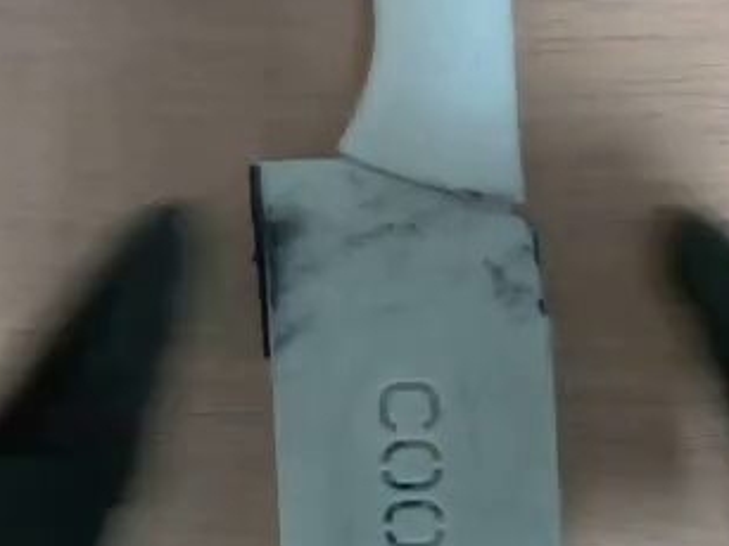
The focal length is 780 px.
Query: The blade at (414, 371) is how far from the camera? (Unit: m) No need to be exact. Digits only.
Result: 0.12
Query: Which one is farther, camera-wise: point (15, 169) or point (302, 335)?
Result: point (15, 169)
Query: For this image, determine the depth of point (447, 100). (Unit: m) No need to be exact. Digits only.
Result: 0.13
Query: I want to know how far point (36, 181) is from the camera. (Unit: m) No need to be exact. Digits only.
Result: 0.15
